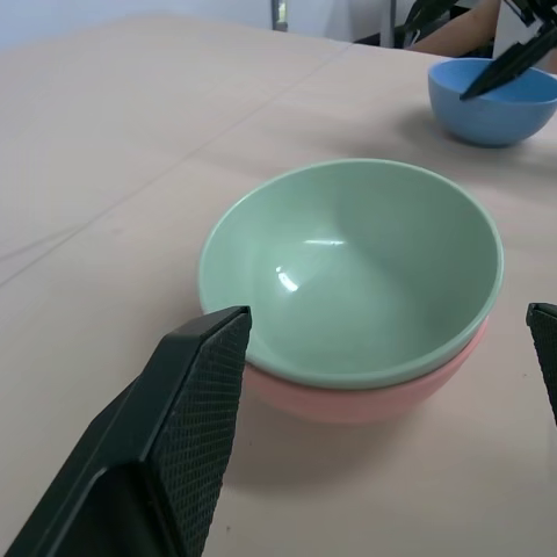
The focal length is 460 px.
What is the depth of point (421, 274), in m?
0.253
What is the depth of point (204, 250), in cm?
21.3
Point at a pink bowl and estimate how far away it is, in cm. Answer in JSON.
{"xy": [316, 405], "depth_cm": 17.5}
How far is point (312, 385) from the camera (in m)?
0.165
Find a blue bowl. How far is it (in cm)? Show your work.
Location: (476, 127)
Edges: (430, 91), (552, 115)
Apparent size = √((552 − 430)² + (115 − 91)²) = 124 px
True size ≈ 11.5 cm
Depth = focal length × true size ÷ apparent size = 460 × 11.5 ÷ 124 = 42.7 cm
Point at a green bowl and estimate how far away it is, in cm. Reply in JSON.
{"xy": [364, 261], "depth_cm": 27.0}
